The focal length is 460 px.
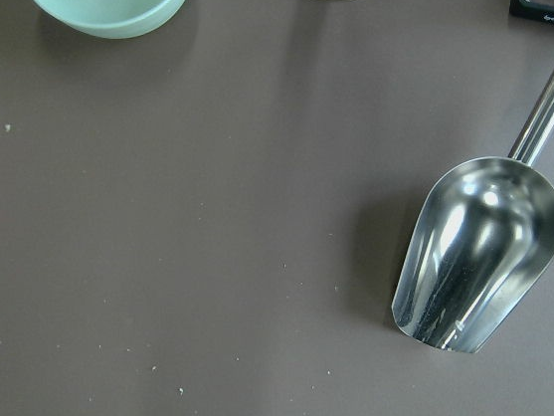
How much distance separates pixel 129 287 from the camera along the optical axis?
1.196ft

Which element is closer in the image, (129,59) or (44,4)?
(44,4)

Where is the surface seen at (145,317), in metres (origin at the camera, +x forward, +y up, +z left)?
(0.361, -0.086, 0.102)

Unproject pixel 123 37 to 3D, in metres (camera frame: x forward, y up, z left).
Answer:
(0.358, 0.132, 0.118)

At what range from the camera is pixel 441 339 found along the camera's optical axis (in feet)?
1.097

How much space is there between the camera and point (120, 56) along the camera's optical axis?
38.9 centimetres

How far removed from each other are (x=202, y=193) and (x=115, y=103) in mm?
106

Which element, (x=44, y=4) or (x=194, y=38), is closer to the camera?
(x=44, y=4)

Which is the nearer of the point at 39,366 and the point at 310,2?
the point at 39,366

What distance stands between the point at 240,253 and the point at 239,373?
3.62 inches

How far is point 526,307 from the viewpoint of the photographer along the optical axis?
1.154 feet

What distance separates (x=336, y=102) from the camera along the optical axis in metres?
0.377

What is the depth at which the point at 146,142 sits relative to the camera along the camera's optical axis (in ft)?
1.242

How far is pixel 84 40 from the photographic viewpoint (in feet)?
1.285

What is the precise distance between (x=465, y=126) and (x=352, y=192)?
0.353ft

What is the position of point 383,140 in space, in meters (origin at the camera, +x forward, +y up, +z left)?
(0.372, 0.055, -0.087)

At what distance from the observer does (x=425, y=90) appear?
1.233 ft

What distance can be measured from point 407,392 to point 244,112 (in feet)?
0.834

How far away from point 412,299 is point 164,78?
26.5 centimetres

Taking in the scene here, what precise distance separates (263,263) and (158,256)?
0.272 feet

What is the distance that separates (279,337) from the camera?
1.166 ft
